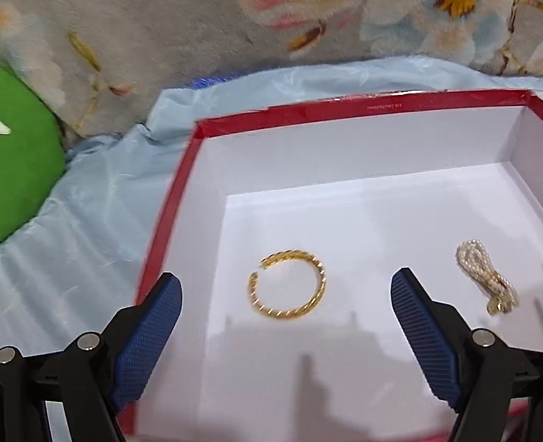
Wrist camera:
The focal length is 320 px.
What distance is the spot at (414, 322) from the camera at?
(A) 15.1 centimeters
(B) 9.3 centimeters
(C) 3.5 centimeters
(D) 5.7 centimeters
(B) 9.3 centimeters
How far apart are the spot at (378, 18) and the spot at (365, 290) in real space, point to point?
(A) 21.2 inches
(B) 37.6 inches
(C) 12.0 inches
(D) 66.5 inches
(C) 12.0 inches
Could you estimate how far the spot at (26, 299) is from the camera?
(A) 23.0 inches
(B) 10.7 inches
(B) 10.7 inches
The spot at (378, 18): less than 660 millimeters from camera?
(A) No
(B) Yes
(B) Yes
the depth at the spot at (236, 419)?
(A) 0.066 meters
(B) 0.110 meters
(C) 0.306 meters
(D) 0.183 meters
(D) 0.183 meters
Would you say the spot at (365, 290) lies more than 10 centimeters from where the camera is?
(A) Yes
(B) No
(A) Yes
